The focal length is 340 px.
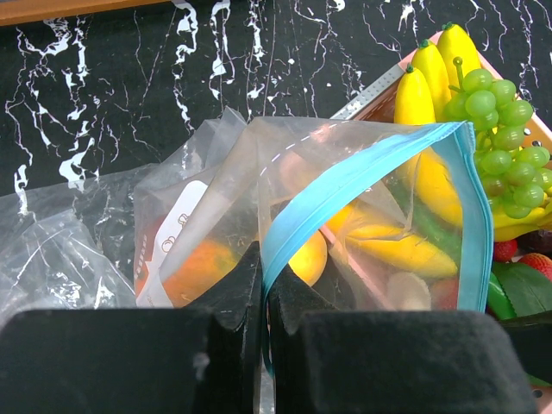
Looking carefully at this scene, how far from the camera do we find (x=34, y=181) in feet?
1.124

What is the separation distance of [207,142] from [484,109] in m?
0.247

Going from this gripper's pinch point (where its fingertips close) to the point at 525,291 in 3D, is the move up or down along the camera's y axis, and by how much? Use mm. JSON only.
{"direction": "down", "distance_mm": 47}

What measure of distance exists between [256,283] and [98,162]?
312mm

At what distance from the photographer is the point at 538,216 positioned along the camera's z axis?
0.268 metres

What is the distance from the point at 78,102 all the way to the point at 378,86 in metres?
0.301

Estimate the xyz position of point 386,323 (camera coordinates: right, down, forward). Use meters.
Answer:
(0.011, 0.011, 0.032)

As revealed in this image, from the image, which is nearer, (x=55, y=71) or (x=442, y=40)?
(x=442, y=40)

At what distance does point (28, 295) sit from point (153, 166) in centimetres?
17.6

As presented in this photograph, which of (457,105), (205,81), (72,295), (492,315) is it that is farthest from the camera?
(205,81)

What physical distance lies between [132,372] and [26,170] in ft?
1.305

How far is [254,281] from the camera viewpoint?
0.099 m

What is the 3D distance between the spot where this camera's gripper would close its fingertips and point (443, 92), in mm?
214

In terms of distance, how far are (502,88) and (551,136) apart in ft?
0.333

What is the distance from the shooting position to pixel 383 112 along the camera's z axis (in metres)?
0.328

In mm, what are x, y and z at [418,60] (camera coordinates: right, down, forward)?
(118, -118, 265)

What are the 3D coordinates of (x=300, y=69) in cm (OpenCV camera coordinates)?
(3.4, -15.4, 37.0)

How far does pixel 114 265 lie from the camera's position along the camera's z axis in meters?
0.334

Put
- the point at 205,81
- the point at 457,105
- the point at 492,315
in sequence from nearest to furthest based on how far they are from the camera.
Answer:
the point at 457,105, the point at 492,315, the point at 205,81

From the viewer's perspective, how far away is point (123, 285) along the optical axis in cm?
33.2

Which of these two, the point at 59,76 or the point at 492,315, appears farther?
the point at 59,76

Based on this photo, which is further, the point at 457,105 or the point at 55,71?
the point at 55,71

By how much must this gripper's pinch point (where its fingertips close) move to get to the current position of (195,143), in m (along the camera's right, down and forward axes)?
(-0.076, -0.088, 0.206)

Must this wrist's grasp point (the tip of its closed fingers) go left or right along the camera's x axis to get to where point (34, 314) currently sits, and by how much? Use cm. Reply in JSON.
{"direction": "left", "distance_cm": 2.1}

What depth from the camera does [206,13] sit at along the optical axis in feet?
1.219

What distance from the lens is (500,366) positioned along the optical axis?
0.030 m

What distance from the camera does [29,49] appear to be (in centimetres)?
35.6
